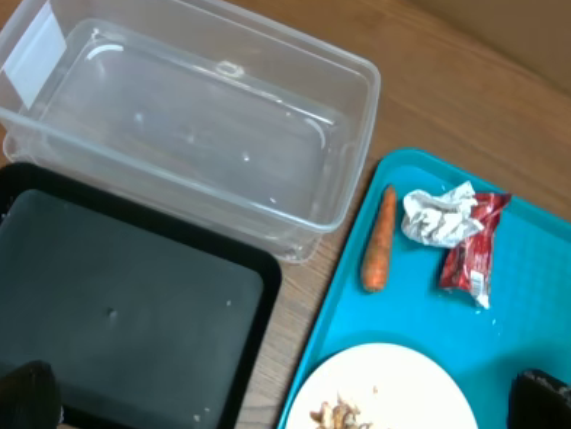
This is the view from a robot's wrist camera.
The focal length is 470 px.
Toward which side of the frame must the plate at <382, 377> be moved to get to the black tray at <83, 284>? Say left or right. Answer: left
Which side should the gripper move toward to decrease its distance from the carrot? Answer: right
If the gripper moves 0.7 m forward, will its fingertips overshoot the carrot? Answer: yes
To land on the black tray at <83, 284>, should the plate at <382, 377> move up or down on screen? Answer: up
